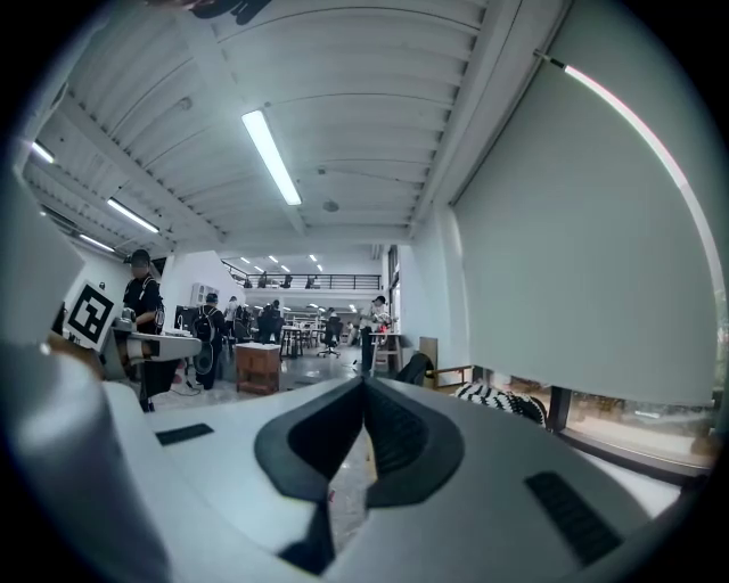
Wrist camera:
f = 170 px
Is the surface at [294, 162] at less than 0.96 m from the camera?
no

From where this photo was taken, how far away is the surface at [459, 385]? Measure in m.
around 1.13 m

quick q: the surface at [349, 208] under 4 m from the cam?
yes

